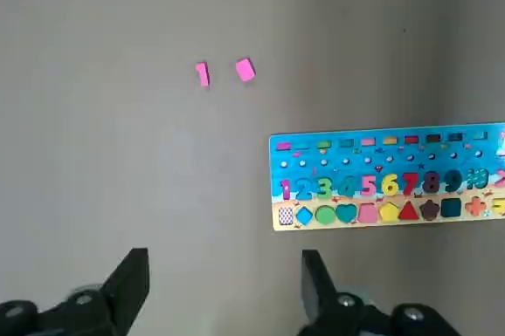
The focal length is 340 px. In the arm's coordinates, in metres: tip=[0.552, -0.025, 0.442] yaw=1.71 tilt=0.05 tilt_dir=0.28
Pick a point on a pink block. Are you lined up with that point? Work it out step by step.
Pink block: pixel (244, 66)
Going straight down, the gripper lands at: (241, 134)
Offset right in the picture ≈ 0.006 m
Offset up in the picture ≈ 0.113 m
Picture right, in the arm's axes = (cos(yaw), sin(yaw)) = (cos(1.71), sin(1.71)) = (-0.139, 0.990)
Picture up, in the arm's axes = (-sin(yaw), cos(yaw)) = (-0.990, -0.139)
Move = offset right × picture right + offset up × picture up = 0.006 × (-0.139, 0.990) + 0.113 × (-0.990, -0.139) = (-0.113, -0.010) m
New position = tip + move = (0.552, -0.025) + (-0.113, -0.010) = (0.439, -0.035) m
Length of the move = √((-0.113)² + (-0.010)²) = 0.113 m
Lined up (within 0.02 m)? 0.113 ≥ 0.02, so no
